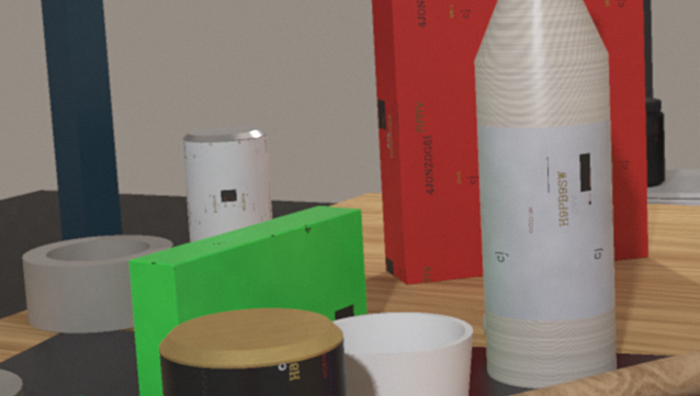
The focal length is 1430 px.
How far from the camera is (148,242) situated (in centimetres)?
106.7

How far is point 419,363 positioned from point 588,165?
27.2cm

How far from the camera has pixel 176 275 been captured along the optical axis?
0.79 metres

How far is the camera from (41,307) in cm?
101.6

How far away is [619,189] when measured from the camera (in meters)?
1.14

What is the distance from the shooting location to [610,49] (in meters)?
1.12

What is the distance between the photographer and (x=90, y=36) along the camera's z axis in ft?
7.15

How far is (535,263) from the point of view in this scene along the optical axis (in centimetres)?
81.1

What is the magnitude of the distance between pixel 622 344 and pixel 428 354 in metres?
0.36

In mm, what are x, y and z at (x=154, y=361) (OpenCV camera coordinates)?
(-111, 93, 812)

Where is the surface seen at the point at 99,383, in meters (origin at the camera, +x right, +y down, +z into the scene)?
(-0.154, 0.114, 0.880)

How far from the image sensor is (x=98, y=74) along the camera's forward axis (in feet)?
7.21

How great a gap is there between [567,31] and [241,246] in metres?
0.22

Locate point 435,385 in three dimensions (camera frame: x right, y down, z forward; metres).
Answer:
(0.034, 0.075, 0.575)

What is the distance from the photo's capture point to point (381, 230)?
1.32 metres
